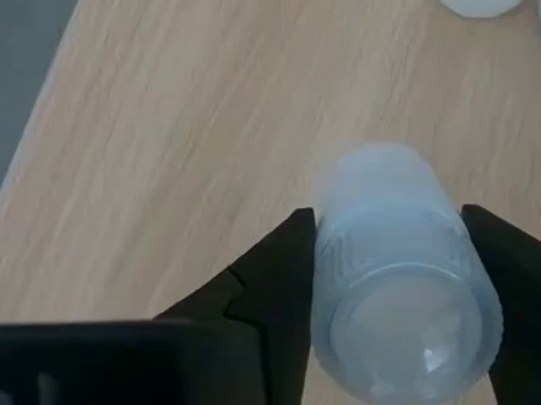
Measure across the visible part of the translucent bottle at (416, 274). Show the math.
True size ≈ 3.0 cm
Edges: (314, 274), (486, 274)
Apparent size = 486 - 314 = 172 px
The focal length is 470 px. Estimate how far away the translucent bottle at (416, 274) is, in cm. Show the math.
Depth = focal length * true size / apparent size = 470 * 3.0 / 172 = 8.2 cm
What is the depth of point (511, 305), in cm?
7.9
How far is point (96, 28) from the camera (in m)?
0.153
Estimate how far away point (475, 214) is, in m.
0.102
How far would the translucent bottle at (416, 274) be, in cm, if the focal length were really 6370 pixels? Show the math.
Depth = focal length * true size / apparent size = 6370 * 3.0 / 172 = 111.1 cm
